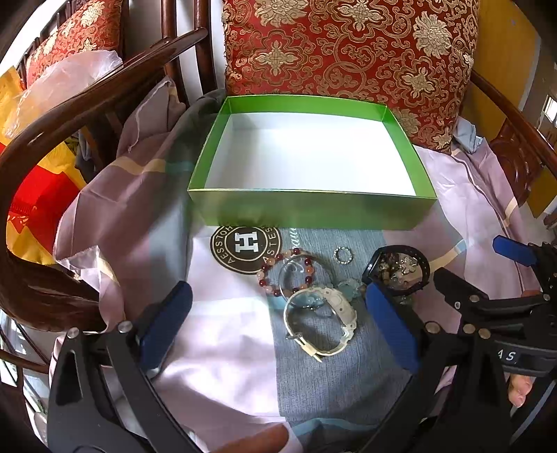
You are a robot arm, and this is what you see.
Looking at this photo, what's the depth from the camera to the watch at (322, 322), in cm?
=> about 19.7 cm
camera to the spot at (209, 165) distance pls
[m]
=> about 0.258 m
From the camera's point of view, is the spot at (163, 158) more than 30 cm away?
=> no
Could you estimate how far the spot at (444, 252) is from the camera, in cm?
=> about 23.0 cm
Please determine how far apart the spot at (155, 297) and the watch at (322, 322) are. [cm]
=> about 18.3 cm
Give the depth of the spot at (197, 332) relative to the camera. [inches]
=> about 7.4 in
